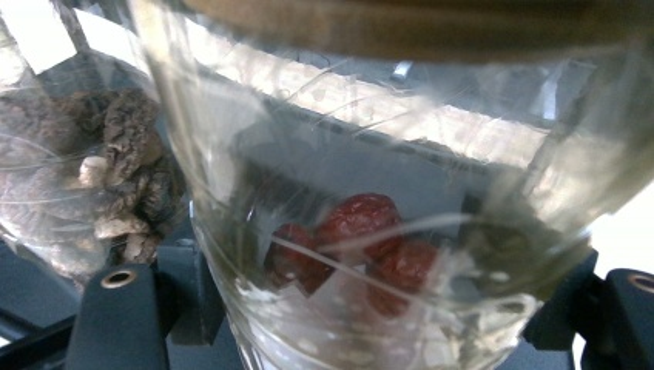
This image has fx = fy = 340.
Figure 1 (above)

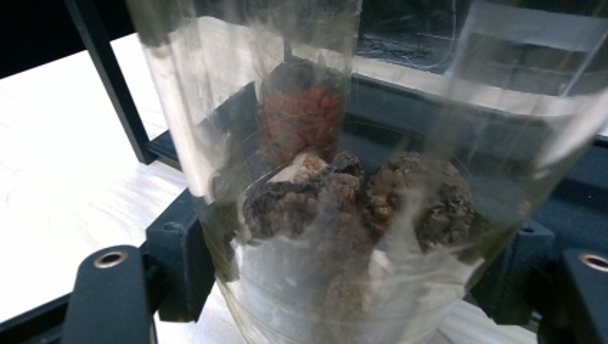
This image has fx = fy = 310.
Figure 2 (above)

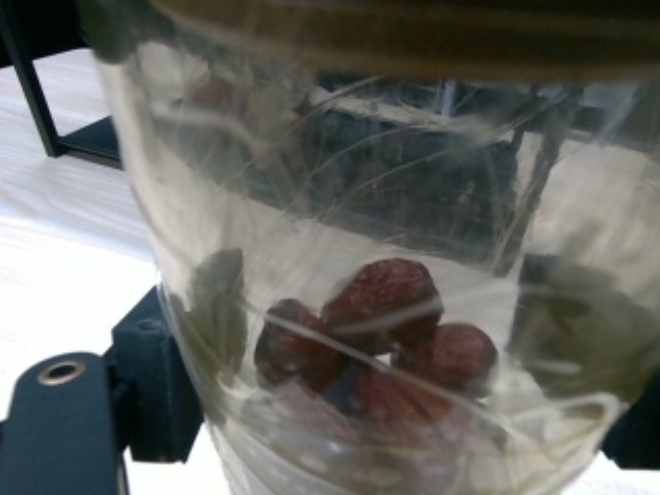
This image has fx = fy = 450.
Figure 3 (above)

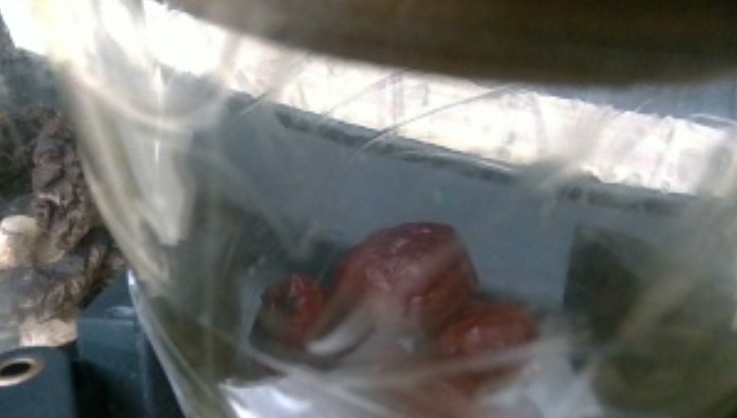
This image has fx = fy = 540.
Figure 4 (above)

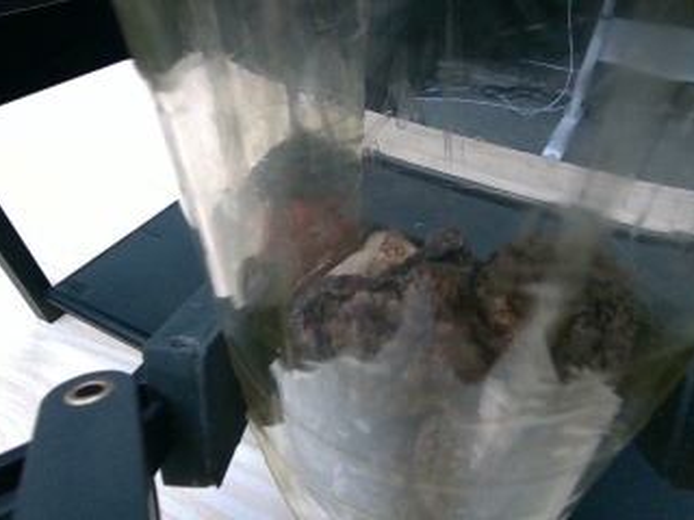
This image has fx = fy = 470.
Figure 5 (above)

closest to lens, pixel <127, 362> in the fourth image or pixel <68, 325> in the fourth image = Pixel <127, 362> in the fourth image.
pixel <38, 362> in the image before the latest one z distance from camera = 2.4 inches.
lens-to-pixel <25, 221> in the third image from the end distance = 12.5 inches.
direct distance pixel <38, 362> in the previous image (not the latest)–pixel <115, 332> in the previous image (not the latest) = 0.4 inches.
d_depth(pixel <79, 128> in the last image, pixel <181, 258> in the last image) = 5.4 inches.
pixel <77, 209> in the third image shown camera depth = 13.2 inches.
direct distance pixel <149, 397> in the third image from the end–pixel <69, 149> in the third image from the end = 15.6 inches.
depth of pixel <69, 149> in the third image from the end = 15.5 inches.
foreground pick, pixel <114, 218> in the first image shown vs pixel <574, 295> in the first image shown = Pixel <574, 295> in the first image shown.
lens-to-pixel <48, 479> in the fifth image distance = 2.1 inches.
